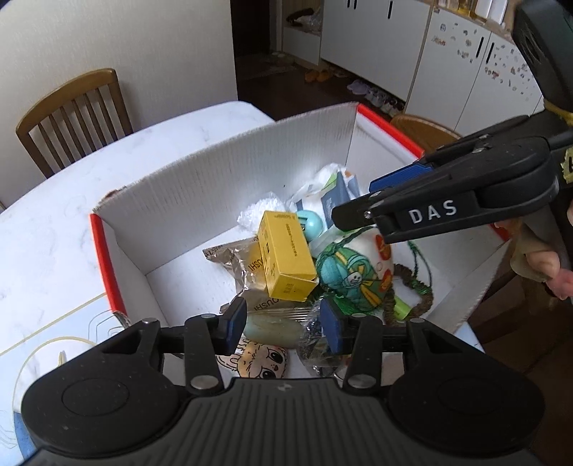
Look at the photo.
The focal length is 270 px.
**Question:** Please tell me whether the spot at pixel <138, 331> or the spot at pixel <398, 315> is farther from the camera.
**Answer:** That would be the spot at pixel <398, 315>.

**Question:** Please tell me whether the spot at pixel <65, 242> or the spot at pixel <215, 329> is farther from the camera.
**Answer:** That would be the spot at pixel <65, 242>.

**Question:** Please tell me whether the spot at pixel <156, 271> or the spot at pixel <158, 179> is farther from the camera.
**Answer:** That would be the spot at pixel <156, 271>.

